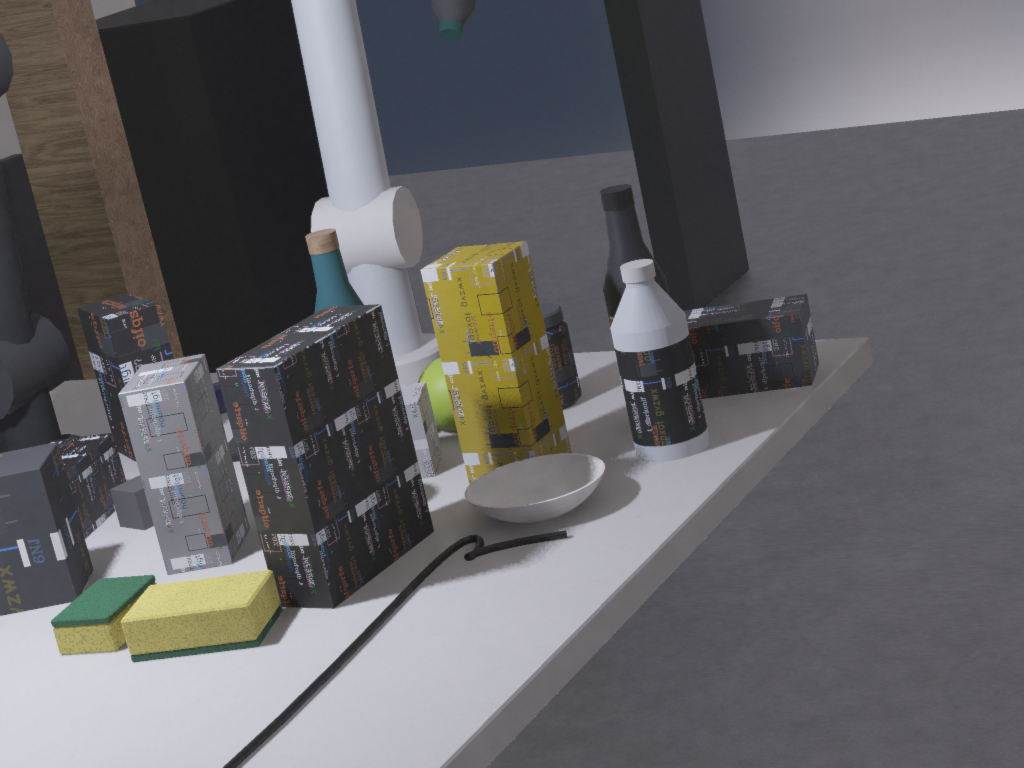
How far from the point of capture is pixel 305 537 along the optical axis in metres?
1.770

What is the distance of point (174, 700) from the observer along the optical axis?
1.668 meters

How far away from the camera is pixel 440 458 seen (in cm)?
210.0

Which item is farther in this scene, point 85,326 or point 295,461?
point 85,326

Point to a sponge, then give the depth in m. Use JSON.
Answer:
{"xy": [202, 616], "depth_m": 1.736}

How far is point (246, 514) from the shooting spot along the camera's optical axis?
206.5 cm

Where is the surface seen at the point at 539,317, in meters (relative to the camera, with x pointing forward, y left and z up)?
(1.984, -0.025, 0.061)

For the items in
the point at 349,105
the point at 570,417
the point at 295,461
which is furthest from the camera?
the point at 349,105

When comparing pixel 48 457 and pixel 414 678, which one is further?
pixel 48 457

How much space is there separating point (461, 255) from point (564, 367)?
0.781 feet

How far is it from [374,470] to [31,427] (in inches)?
22.62

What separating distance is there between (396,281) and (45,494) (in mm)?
570

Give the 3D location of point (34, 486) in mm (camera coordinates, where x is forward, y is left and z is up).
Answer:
(1899, 418, -90)

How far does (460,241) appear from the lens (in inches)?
243.47

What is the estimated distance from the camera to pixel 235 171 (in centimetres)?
451.6

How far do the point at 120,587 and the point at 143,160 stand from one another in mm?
2846

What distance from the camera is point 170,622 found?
1.743 meters

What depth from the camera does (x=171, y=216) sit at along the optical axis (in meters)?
4.598
